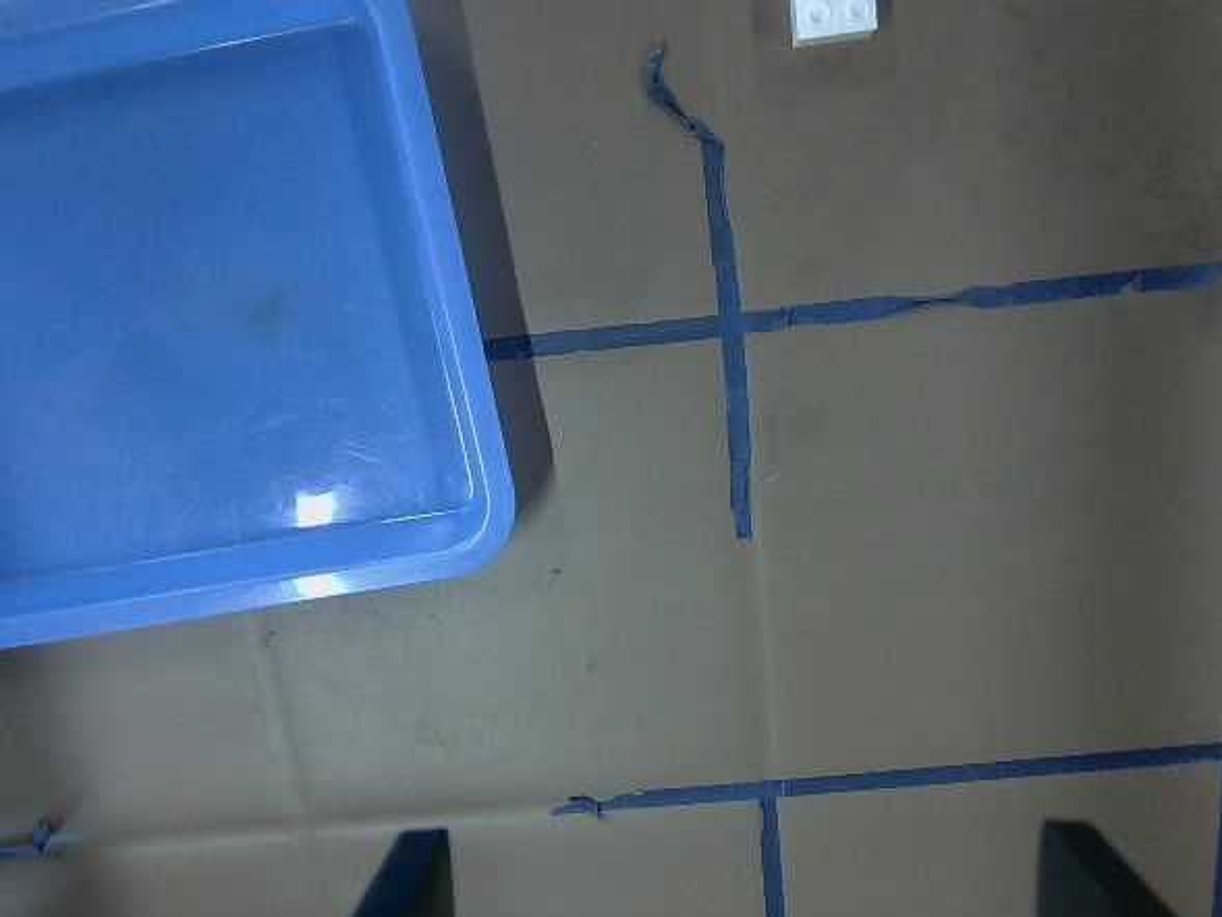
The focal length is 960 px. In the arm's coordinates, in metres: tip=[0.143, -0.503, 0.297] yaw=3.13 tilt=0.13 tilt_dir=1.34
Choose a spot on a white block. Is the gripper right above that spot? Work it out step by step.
White block: at (832, 30)
Spot straight below the gripper: (712, 483)
Error right in the picture ≈ 0.050 m
Error up in the picture ≈ 0.191 m
Picture right, in the arm's axes = (cos(yaw), sin(yaw)) = (cos(3.13), sin(3.13)) = (-1.000, 0.012)
Picture up, in the arm's axes = (-sin(yaw), cos(yaw)) = (-0.012, -1.000)
Move = error right × picture right + error up × picture up = 0.050 × (-1.000, 0.012) + 0.191 × (-0.012, -1.000) = (-0.052, -0.190) m
Goal = tip + move = (0.143, -0.503) + (-0.052, -0.190) = (0.091, -0.693) m
Distance to move = √((-0.052)² + (-0.190)²) = 0.197 m
Lined up (within 0.02 m)? 0.197 ≥ 0.02, so no
